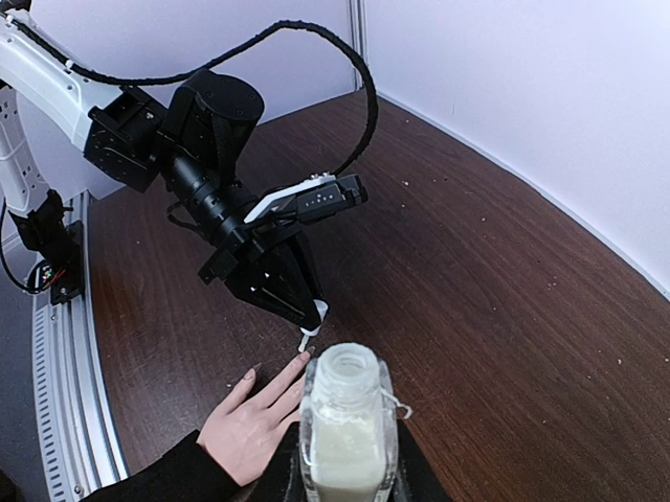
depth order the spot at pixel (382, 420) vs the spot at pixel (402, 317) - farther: The spot at pixel (402, 317).
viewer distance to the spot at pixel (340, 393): 6.8 cm.
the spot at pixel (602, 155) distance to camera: 42.1 cm.
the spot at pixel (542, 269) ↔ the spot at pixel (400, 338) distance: 22.3 cm.
